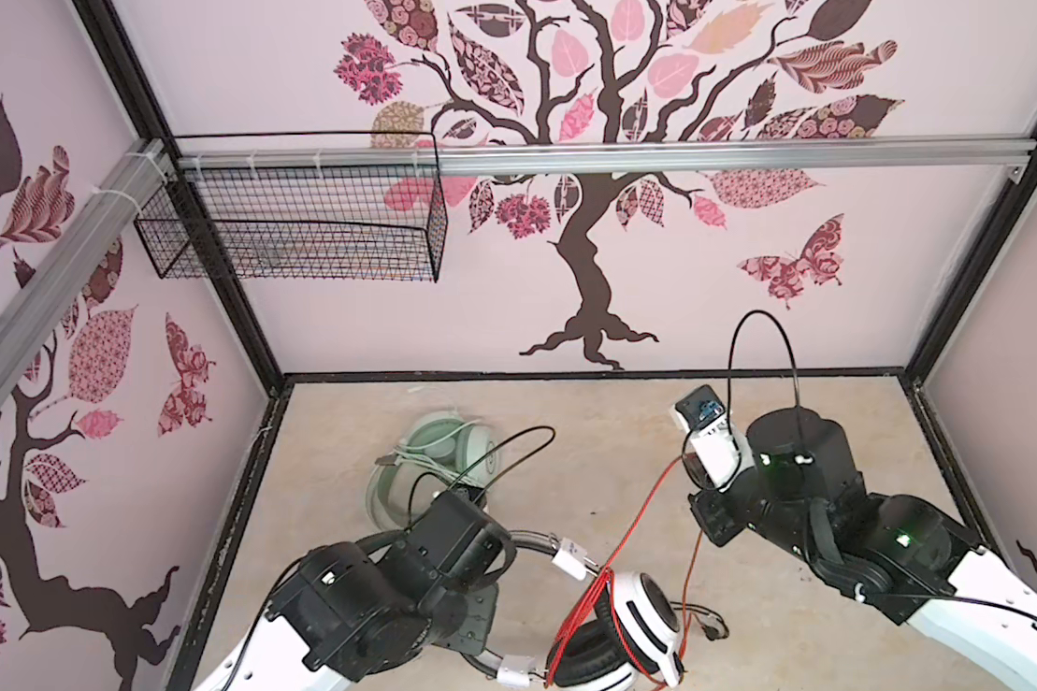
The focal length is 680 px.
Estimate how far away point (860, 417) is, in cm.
117.6
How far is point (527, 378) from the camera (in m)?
1.232
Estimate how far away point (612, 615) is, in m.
0.630
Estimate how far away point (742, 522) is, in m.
0.603
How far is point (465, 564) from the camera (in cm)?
51.7
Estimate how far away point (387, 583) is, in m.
0.460
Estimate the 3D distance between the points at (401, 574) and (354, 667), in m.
0.076
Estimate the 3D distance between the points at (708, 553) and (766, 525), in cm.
45.2
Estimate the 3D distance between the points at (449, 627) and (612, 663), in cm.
17.4
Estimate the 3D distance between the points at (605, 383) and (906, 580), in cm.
82.5
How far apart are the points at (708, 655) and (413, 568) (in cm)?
54.7
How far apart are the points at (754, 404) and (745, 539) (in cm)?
28.3
